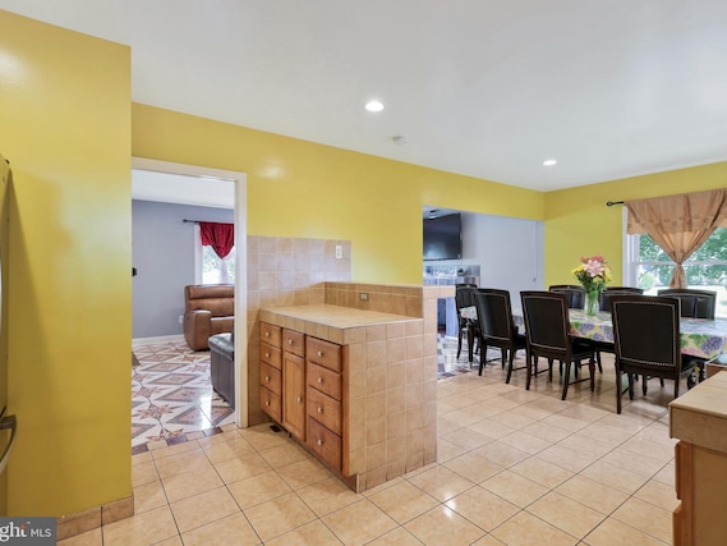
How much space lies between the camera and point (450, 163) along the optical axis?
4247mm

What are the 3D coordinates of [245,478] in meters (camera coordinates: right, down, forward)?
(-0.70, 1.23, 2.27)

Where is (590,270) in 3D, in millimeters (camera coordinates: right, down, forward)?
(2191, -25, 3540)

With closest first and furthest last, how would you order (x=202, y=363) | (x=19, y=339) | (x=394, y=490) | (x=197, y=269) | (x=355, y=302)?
(x=19, y=339), (x=394, y=490), (x=355, y=302), (x=202, y=363), (x=197, y=269)

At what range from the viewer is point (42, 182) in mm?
1823

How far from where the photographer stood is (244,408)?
3041 millimetres

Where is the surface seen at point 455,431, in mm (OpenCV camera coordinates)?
(698, 1196, 2816)

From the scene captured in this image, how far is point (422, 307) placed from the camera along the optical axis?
7.75ft

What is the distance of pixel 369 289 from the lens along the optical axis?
9.34 feet

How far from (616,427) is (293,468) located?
7.96ft

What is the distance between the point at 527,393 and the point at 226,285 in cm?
516

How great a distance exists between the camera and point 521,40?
1.98m

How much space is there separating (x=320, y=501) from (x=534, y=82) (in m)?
2.83

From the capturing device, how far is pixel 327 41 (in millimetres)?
2018

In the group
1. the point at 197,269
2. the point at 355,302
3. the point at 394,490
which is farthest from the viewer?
the point at 197,269

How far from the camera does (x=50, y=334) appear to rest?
183 cm

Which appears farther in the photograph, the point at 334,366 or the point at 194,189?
the point at 194,189

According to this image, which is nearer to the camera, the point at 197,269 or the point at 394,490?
the point at 394,490

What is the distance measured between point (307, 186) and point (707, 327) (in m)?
3.56

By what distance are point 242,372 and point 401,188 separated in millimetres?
2475

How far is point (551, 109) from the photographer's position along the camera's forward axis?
282 centimetres

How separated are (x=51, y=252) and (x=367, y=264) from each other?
2.51 m

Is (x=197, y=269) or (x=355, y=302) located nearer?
(x=355, y=302)
